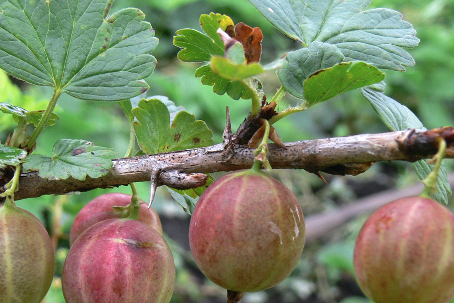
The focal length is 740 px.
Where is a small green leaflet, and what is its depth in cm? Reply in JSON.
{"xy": [328, 11], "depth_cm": 14.4}
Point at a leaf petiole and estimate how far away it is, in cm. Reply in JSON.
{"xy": [43, 119], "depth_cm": 13.3}
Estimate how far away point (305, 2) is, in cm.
14.3
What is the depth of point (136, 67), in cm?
13.5
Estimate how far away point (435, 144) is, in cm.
11.2
